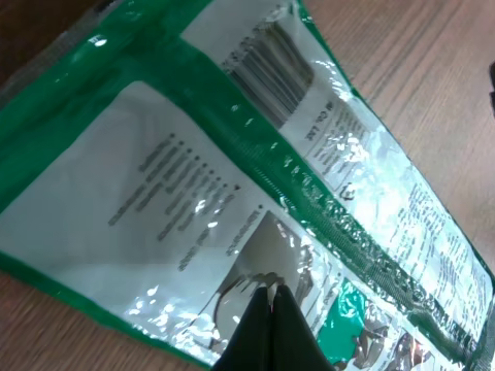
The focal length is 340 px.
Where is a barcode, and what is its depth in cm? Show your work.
Location: (268, 68)
Opposite edges: (244, 41), (300, 100)
Size in pixels = sqrt((300 - 244)^2 + (100 - 41)^2) = 81 px
True size: about 3.0 cm
Depth = focal length * true size / size in pixels = 340 * 3.0 / 81 = 12.6 cm
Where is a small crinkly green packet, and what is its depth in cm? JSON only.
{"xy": [182, 171], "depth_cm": 10.7}
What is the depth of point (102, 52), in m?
0.096
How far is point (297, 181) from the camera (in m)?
0.130
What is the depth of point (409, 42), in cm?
18.9
